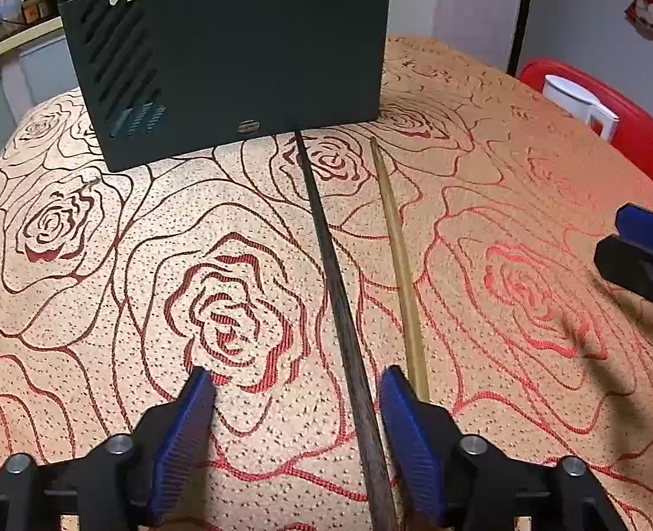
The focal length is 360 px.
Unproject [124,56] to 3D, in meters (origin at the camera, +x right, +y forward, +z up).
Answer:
(-0.115, 0.165, 0.126)

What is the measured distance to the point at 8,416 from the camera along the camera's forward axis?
0.099m

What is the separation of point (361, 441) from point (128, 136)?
223mm

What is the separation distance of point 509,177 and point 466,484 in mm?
222

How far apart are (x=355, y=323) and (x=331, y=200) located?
0.079m

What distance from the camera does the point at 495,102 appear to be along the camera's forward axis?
0.338 meters

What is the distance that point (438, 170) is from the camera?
0.744ft

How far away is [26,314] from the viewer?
0.441ft

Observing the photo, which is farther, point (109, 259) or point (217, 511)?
point (109, 259)

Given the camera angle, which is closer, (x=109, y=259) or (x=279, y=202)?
(x=109, y=259)

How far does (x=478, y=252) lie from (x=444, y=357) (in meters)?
0.067

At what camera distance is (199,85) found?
20.0cm

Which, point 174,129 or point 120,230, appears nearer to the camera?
point 120,230

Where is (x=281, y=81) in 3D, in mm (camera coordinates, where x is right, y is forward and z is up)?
(-27, 220, 123)

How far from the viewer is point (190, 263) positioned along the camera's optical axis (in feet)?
0.533

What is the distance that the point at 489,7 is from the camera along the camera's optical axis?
76.7 cm

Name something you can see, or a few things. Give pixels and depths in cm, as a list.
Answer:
- dark green utensil holder (236,71): 20.3 cm

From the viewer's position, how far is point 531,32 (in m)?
1.673
